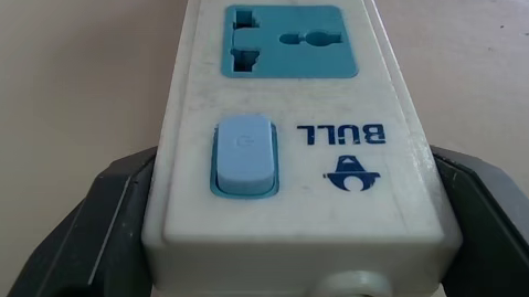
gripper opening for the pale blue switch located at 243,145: 1.1 centimeters.
